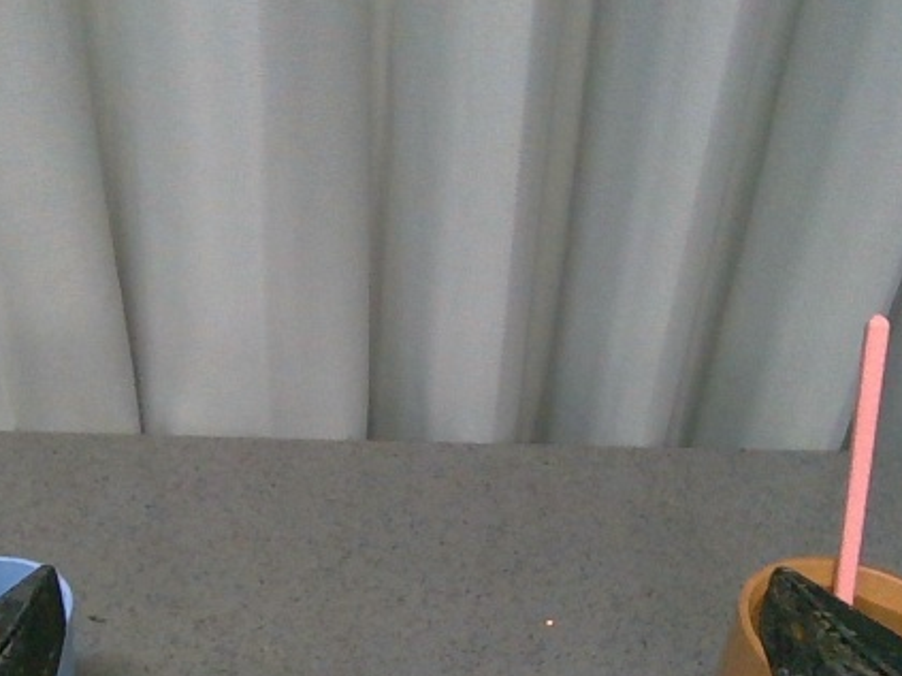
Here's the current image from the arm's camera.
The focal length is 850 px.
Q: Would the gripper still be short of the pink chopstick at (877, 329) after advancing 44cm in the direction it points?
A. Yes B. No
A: B
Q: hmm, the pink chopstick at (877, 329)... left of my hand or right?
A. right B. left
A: A
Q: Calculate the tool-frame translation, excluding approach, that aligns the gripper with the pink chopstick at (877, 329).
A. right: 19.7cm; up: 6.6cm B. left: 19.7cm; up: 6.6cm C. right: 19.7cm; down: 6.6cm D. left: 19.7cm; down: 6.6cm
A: C
